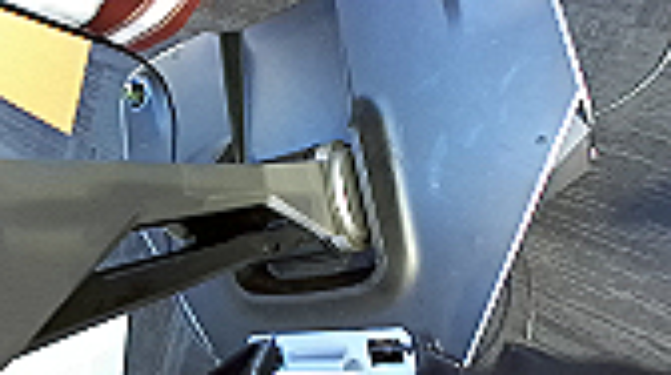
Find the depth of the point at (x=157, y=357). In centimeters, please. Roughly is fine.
102
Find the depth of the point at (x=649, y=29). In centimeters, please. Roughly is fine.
56
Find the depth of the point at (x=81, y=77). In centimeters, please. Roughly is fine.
104
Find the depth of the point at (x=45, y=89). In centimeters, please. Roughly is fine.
110
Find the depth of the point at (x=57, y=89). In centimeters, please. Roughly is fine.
108
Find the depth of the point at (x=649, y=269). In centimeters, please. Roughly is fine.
58
